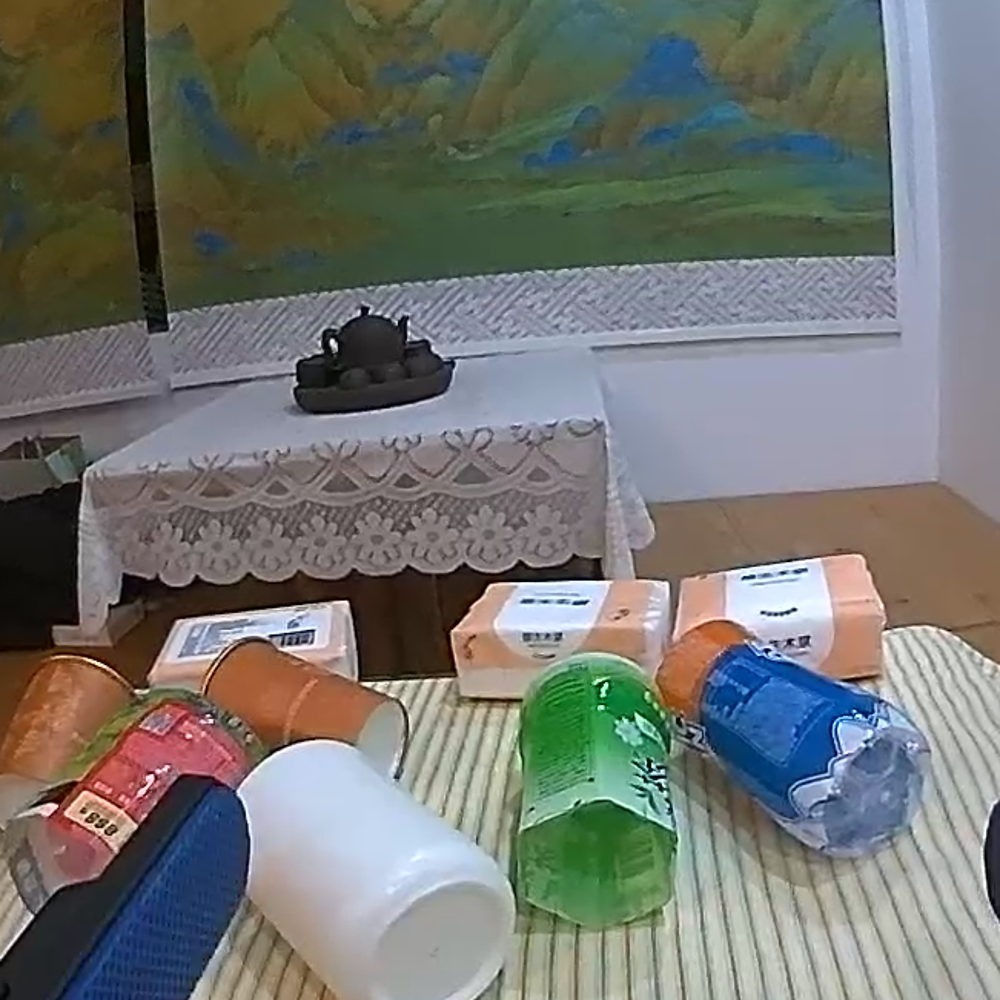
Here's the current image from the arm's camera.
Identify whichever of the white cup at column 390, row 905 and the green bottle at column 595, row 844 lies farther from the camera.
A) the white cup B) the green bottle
B)
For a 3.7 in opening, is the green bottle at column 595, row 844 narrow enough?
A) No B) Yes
B)
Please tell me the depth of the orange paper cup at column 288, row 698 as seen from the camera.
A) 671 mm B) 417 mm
B)
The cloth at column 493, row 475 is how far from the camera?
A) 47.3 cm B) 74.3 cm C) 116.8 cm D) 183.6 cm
C)
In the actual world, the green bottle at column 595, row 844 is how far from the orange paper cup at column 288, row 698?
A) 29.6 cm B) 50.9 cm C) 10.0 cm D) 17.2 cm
D)
